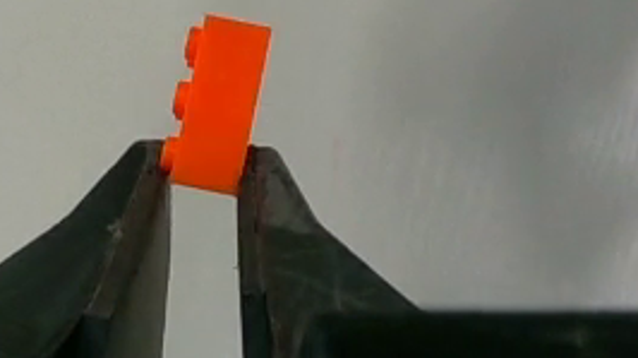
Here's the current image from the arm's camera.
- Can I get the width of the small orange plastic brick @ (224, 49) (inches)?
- Approximately 0.4 inches
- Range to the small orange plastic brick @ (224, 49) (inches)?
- Approximately 5.3 inches
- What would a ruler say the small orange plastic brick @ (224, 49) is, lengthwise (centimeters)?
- Approximately 2.5 centimeters
